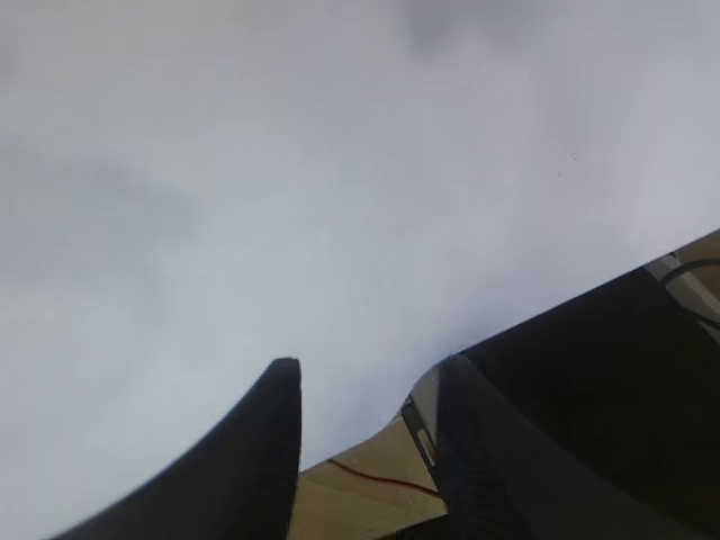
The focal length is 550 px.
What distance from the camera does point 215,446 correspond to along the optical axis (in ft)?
0.273

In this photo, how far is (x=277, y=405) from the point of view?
0.095 metres

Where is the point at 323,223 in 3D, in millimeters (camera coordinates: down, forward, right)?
(-16, 311, -21)

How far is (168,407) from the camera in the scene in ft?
1.078

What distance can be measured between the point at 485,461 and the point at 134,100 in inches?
10.91

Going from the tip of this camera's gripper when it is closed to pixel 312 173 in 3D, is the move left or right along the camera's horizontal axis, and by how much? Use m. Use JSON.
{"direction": "left", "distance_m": 0.029}

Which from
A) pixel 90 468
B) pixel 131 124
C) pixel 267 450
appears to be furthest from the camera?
pixel 90 468

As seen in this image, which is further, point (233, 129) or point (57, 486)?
point (57, 486)

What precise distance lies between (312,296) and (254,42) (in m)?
0.141

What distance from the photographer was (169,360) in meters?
0.323

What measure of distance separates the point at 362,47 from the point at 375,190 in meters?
0.076

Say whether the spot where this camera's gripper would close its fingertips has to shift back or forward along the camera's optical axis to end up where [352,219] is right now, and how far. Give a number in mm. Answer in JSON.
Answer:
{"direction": "forward", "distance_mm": 191}

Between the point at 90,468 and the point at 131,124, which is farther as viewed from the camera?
the point at 90,468

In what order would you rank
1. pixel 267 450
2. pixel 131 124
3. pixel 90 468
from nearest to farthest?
pixel 267 450 → pixel 131 124 → pixel 90 468

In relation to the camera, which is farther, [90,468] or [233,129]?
[90,468]

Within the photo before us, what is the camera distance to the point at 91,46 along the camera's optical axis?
29.1 cm

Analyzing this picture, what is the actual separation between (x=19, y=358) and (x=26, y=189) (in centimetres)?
9.7

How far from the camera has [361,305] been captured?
1.053ft

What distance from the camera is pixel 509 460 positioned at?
0.079 meters

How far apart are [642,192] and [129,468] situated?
340 millimetres

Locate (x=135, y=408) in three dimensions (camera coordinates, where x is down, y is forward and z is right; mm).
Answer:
(92, 328, -133)

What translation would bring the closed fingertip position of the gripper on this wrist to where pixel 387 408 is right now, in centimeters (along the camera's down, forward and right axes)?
(6.3, 21.3, 1.4)

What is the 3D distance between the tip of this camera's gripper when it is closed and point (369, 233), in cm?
19.7

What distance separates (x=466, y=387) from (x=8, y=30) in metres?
0.308

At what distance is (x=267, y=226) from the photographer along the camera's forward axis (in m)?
0.311

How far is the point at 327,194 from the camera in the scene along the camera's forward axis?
308mm

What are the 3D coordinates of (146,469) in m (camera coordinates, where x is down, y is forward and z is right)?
(0.131, 0.336, -0.129)
